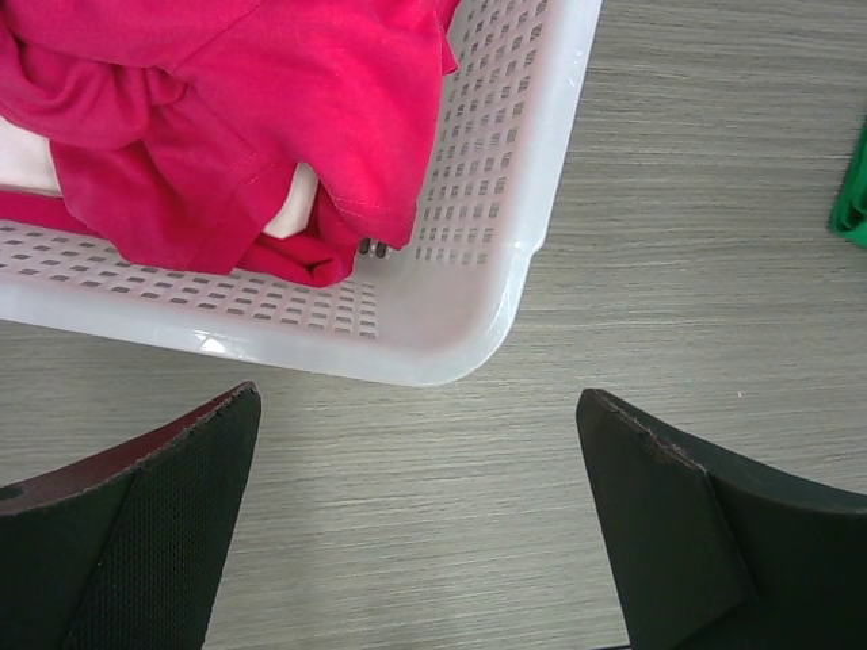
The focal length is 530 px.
The green cloth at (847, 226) has a depth from the camera of 0.345 m.
With the gripper as reference, the green cloth sits to the right.
